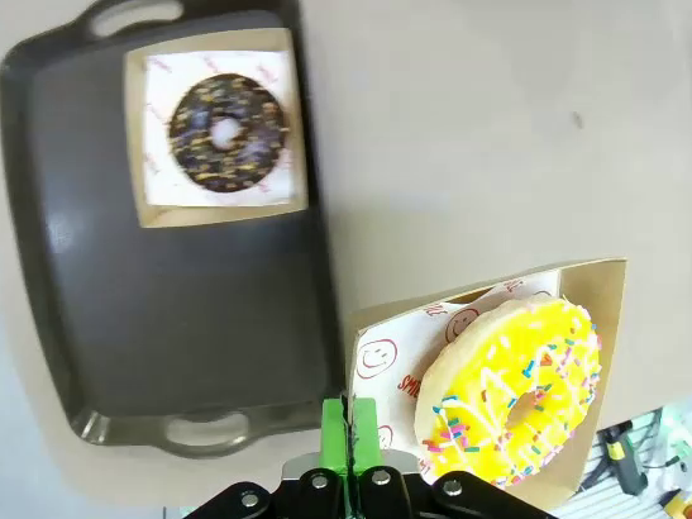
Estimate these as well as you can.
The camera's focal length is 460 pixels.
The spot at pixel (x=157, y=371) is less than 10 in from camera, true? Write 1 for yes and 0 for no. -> 0
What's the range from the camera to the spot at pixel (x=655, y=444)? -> Close to 25.9 in.
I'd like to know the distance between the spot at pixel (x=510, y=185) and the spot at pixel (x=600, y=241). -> Roughly 4.9 in in a straight line.
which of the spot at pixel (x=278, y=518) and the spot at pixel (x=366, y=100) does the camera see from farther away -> That's the spot at pixel (x=366, y=100).
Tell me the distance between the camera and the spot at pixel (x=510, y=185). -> The depth is 16.0 in.
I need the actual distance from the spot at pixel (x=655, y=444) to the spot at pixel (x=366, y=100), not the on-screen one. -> 30.6 in
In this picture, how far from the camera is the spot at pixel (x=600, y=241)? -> The spot at pixel (x=600, y=241) sits about 16.8 in away.
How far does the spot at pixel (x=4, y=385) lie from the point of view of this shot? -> 15.4 in, roughly.
